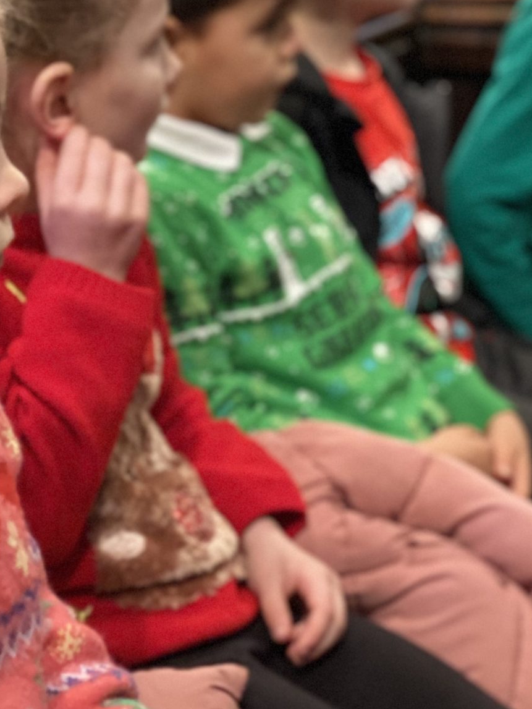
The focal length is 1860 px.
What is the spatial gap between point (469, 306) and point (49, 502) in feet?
4.38

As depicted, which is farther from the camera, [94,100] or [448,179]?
[448,179]

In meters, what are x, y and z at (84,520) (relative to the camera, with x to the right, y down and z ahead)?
(-0.15, 0.13, 1.51)

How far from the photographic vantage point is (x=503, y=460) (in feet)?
7.00

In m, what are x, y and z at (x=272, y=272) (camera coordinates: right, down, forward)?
(0.01, -0.09, 1.96)

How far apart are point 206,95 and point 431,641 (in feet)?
2.02

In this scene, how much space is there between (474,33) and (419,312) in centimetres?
89

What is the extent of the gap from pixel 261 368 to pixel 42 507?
58 centimetres

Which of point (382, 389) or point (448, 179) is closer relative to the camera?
point (382, 389)

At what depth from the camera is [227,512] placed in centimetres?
170

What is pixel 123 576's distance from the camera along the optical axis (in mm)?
1572

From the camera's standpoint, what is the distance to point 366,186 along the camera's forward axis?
2.34 metres

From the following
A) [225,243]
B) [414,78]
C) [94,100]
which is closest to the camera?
[94,100]

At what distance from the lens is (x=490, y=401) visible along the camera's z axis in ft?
7.25

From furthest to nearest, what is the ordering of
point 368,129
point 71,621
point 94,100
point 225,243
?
point 368,129
point 225,243
point 94,100
point 71,621

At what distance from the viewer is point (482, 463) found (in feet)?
6.93

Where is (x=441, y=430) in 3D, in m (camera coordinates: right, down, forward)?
(0.20, 0.09, 2.11)

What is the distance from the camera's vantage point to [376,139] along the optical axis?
8.02ft

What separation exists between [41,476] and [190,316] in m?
0.51

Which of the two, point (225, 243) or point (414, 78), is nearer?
point (225, 243)

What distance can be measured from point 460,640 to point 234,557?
0.29 metres

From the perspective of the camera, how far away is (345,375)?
203 cm

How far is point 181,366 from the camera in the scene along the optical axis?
6.25 ft
